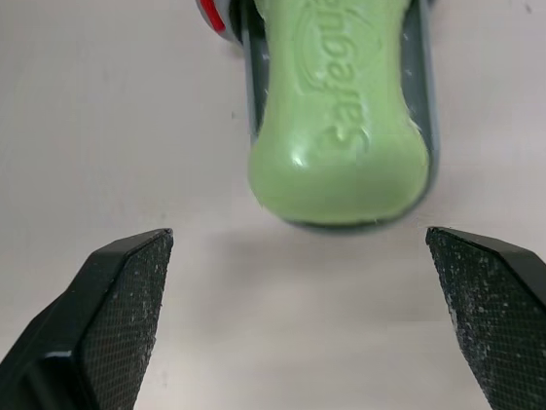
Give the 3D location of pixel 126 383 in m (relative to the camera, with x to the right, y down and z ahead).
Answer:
(-0.028, 0.034, 0.070)

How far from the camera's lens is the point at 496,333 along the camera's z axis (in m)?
0.07

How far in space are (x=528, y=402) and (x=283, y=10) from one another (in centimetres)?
10.1

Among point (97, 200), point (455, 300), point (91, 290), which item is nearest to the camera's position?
point (91, 290)

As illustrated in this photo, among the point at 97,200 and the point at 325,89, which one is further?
the point at 97,200

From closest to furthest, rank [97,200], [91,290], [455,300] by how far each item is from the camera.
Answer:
1. [91,290]
2. [455,300]
3. [97,200]

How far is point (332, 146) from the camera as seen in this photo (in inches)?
3.72

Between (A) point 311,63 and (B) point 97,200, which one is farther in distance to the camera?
(B) point 97,200

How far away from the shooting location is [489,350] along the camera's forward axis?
0.07 meters

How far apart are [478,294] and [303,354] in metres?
0.07

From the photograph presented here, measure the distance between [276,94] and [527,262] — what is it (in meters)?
0.07

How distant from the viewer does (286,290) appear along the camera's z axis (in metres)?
0.13

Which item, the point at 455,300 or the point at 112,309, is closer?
the point at 112,309

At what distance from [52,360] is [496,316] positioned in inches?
3.07

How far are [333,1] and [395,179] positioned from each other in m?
0.05

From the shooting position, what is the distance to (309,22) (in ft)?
0.32

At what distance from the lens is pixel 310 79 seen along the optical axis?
3.84 inches

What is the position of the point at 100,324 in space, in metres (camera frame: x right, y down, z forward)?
(-0.028, 0.020, 0.061)

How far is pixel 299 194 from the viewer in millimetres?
100

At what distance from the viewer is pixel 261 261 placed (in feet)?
0.43

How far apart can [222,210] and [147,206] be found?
0.095 ft

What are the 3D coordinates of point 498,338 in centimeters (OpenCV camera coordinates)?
(4.3, 2.6, 7.3)

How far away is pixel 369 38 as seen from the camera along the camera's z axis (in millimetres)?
98
